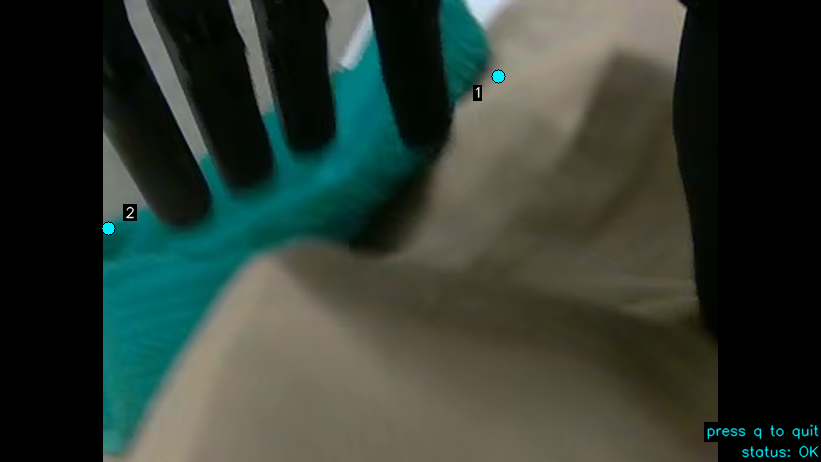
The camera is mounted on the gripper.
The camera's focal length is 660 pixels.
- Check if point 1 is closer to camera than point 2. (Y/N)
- Y
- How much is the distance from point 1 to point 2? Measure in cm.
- Estimated: 25 cm.
